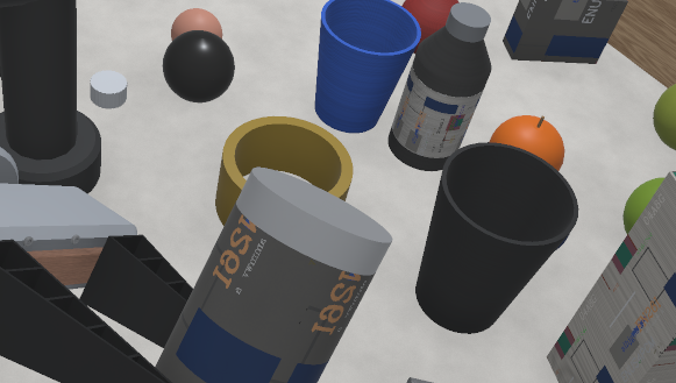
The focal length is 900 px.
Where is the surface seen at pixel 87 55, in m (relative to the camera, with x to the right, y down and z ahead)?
(-0.206, -0.112, 0.740)

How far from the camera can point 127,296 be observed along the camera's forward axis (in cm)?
44.9

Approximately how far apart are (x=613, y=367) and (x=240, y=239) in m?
0.295

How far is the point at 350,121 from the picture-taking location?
2.389 feet

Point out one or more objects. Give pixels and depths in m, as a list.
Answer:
- cup (354, 70): 0.684 m
- cap (108, 89): 0.694 m

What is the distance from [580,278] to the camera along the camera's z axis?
678 mm

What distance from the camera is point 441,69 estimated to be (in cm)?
66.2

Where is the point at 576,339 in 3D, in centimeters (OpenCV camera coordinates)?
(15.4, 9.5, 58.3)

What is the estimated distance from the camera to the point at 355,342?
0.595m

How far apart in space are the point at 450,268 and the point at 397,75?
19.0 centimetres

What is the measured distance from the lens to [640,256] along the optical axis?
519 mm

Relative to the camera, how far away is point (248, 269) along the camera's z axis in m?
0.350

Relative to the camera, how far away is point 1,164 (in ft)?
1.476

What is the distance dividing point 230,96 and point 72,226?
0.317m
